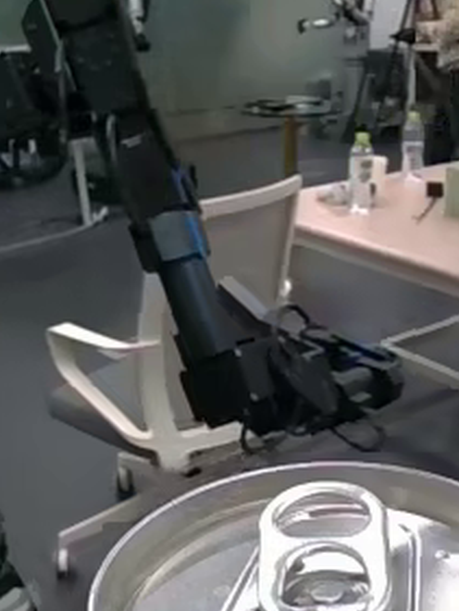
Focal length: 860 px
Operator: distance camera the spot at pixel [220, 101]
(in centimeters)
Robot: 767.9cm
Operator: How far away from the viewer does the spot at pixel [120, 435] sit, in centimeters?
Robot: 191.5cm
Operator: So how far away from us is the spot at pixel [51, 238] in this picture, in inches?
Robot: 206.6in
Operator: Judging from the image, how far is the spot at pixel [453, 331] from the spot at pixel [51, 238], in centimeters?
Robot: 271.4cm
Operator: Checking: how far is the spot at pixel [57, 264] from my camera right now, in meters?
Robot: 4.758m
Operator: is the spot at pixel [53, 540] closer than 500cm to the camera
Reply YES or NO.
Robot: YES
